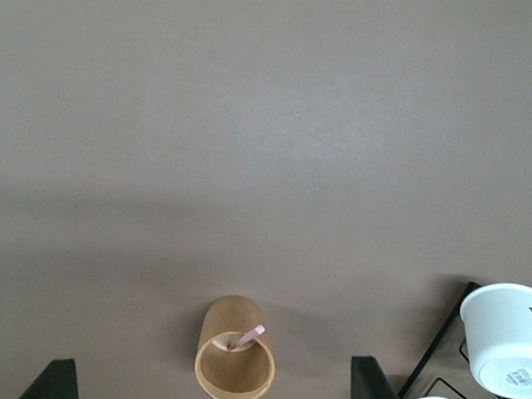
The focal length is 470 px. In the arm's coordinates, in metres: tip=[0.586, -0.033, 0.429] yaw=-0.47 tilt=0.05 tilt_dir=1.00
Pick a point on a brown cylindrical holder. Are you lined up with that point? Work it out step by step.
Brown cylindrical holder: at (234, 376)
Spot straight below the gripper: (233, 217)
Error right in the picture ≈ 0.000 m
Error up in the picture ≈ -0.173 m
Picture right, in the arm's axes = (cos(yaw), sin(yaw)) = (cos(-0.47), sin(-0.47)) = (0.892, -0.453)
Picture up, in the arm's axes = (-sin(yaw), cos(yaw)) = (0.453, 0.892)
Move = error right · picture right + error up · picture up = 0.000 · (0.892, -0.453) + (-0.173) · (0.453, 0.892) = (-0.078, -0.154) m
New position = tip + move = (0.586, -0.033) + (-0.078, -0.154) = (0.508, -0.187) m
Distance to move = √((-0.078)² + (-0.154)²) = 0.173 m
Lined up (within 0.02 m)? 0.173 ≥ 0.02, so no
